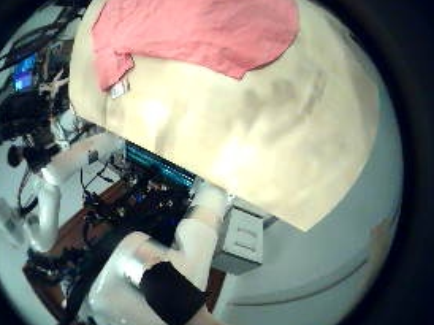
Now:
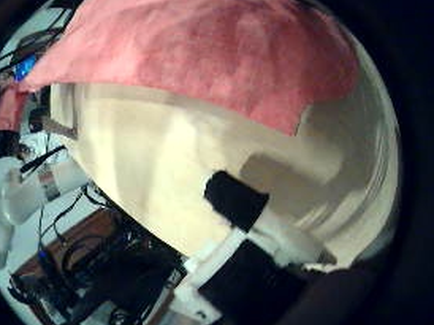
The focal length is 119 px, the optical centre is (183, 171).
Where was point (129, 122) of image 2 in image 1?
[172, 101]
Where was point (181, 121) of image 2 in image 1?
[196, 101]
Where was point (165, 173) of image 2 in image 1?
[189, 122]
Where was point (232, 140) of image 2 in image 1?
[213, 107]
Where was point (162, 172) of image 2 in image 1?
[188, 121]
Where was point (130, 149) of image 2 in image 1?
[172, 113]
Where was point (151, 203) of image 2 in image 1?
[180, 140]
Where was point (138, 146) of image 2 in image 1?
[177, 112]
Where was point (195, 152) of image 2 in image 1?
[201, 112]
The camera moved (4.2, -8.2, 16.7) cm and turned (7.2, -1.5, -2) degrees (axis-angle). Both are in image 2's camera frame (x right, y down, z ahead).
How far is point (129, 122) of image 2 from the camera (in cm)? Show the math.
Same point in image 1: (172, 101)
Lens distortion: too large to triangulate
Estimated depth ~ 10.9 cm
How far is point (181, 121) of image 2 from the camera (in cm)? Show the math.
Same point in image 1: (196, 101)
Lens distortion: too large to triangulate
Estimated depth ~ 8.4 cm
